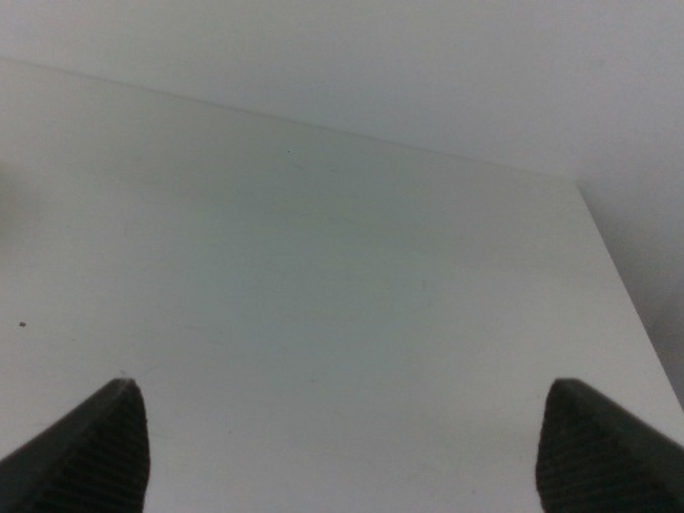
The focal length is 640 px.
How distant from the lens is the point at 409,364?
0.38 m

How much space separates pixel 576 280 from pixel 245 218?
0.25m

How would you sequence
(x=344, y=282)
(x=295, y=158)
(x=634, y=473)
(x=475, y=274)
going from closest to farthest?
(x=634, y=473), (x=344, y=282), (x=475, y=274), (x=295, y=158)

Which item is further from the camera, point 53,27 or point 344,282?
point 53,27

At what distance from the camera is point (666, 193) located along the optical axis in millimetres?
658

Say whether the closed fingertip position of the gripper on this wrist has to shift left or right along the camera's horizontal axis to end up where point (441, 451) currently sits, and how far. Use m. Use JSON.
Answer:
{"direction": "right", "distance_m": 0.049}

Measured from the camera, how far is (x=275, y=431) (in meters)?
0.32

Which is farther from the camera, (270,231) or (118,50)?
(118,50)

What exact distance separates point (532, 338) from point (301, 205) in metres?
0.20

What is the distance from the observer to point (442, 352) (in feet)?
1.28

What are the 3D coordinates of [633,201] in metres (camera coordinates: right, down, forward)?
(0.293, -0.055, 0.667)

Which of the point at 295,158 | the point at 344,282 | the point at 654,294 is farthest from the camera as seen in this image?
the point at 654,294

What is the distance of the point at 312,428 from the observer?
322mm

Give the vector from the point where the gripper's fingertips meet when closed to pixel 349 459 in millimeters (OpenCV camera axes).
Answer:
(3, 67, 193)

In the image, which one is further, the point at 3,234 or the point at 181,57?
the point at 181,57

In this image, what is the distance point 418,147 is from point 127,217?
32.2 centimetres

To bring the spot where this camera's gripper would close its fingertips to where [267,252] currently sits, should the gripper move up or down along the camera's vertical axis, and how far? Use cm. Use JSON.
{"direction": "up", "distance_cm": 3.4}

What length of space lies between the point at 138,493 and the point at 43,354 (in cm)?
24.1

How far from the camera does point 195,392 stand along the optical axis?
32.4cm

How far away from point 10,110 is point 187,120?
0.14 m

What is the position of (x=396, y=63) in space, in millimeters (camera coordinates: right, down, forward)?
(51, -180, 606)

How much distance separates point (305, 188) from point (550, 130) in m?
0.26

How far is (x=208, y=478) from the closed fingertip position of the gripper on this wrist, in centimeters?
19.0

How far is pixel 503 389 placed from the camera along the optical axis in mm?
379

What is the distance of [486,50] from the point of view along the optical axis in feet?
1.95

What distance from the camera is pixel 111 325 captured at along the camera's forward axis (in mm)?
348

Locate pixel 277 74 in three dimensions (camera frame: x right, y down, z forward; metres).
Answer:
(-0.063, -0.175, 0.621)
